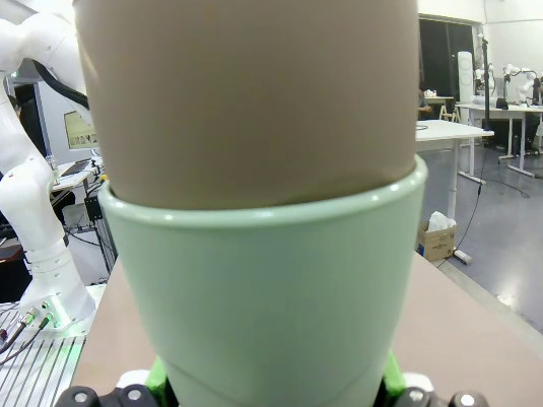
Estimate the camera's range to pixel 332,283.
Roughly 6.3 centimeters from the viewpoint.
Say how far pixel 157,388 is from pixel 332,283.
About 6.5 centimeters apart.
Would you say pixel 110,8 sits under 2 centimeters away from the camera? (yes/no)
No
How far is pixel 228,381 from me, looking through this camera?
Somewhere near 7.3 centimeters.
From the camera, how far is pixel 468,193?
It's about 342.5 centimeters away.
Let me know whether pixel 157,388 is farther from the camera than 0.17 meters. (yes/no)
No
